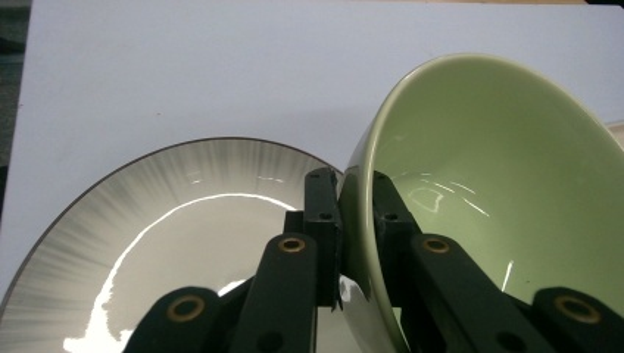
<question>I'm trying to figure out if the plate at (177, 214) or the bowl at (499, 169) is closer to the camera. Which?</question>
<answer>the bowl</answer>
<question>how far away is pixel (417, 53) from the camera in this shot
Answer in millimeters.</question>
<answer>333 mm</answer>
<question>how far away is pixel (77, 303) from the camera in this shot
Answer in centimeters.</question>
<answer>14.6 cm</answer>
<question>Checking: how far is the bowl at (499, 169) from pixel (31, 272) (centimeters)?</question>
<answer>20.3 cm</answer>
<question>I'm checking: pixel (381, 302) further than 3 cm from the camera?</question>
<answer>yes</answer>
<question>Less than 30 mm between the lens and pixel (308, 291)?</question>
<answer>no</answer>
